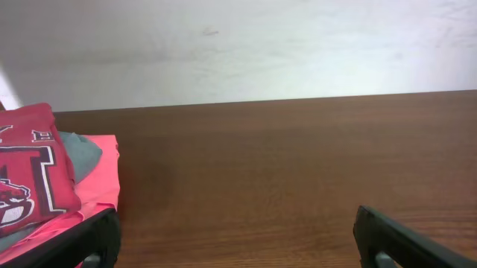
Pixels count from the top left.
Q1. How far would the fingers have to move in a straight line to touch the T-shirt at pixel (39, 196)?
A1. I estimate 7.8 in.

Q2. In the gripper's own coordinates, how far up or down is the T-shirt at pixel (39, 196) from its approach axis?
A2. You'd move 2.5 in down.

